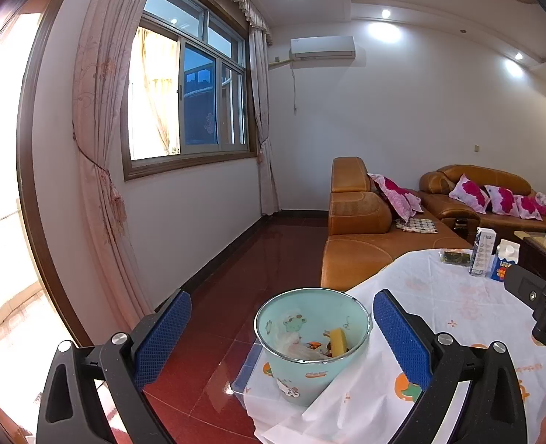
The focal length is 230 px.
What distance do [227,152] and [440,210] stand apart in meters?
2.122

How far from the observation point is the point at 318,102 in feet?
8.477

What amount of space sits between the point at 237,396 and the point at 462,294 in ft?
2.038

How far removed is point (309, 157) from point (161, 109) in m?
1.980

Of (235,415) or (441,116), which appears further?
(441,116)

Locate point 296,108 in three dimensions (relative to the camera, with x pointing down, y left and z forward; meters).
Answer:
(-1.463, -0.293, 2.674)

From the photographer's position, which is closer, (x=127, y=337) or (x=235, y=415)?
(x=127, y=337)

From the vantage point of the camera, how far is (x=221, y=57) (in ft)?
5.722

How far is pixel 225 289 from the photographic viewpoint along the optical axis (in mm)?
1587

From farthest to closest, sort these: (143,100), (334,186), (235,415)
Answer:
(334,186) > (143,100) > (235,415)

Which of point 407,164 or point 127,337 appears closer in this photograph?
point 127,337

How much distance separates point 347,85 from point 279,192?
171.0 centimetres

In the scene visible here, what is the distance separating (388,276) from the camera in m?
0.500

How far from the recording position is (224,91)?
2.029 m

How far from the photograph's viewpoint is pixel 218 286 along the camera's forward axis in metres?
1.625

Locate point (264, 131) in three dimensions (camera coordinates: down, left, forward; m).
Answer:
(-1.091, 0.112, 2.601)

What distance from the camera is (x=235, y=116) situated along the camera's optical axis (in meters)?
2.338

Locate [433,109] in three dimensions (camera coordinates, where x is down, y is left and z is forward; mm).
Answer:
(-1489, -2065, 2155)

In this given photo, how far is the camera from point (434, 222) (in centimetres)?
149.5

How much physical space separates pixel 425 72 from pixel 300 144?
208.4 cm

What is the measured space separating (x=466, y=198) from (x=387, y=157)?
113.2cm

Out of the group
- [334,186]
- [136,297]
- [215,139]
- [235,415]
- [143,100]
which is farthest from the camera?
[215,139]

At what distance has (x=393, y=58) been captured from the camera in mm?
2099
